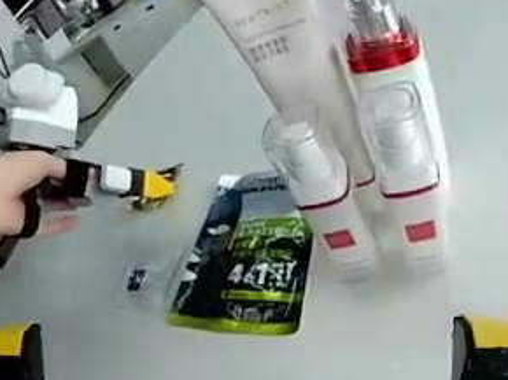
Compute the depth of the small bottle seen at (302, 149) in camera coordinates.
It's 16.0 cm away.

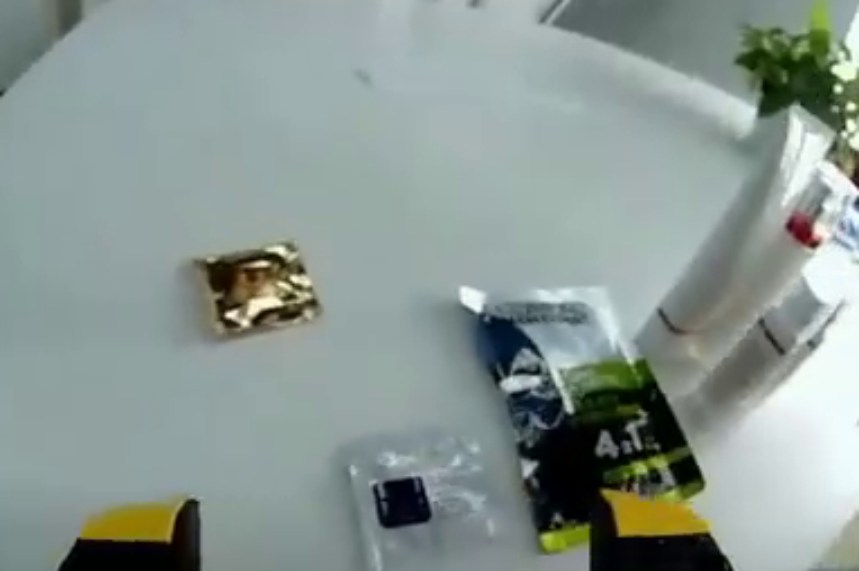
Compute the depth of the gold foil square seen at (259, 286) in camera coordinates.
It's 26.5 cm away.

